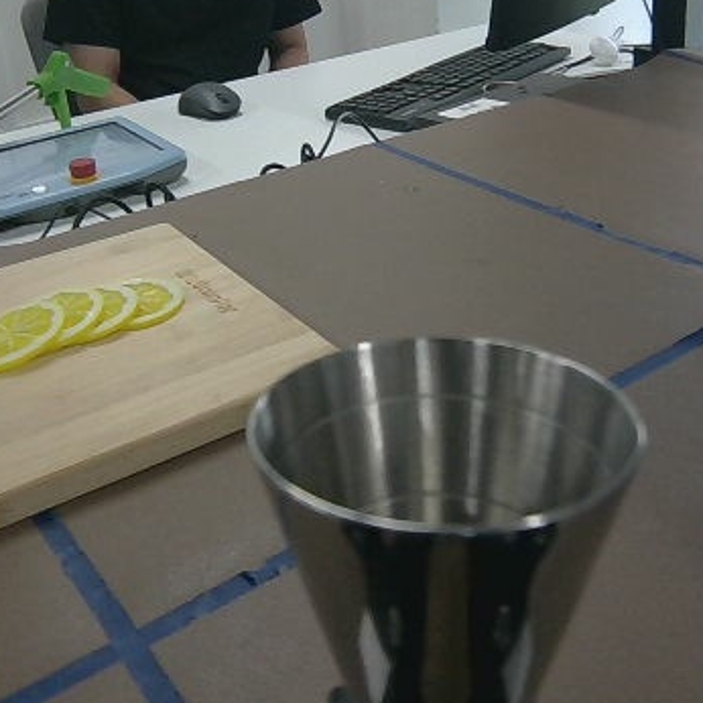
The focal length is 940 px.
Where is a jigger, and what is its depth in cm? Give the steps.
Pixel: (429, 555)
Edge pixels: (283, 527), (606, 527)
Size in pixels = 606 - 283 = 323 px
True size: about 6.4 cm
Distance = focal length * true size / size in pixels = 940 * 6.4 / 323 = 18.6 cm
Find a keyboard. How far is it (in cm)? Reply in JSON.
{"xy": [393, 108], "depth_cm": 124.4}
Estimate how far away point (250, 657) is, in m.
0.328
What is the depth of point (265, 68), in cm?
191.2
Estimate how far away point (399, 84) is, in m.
1.360
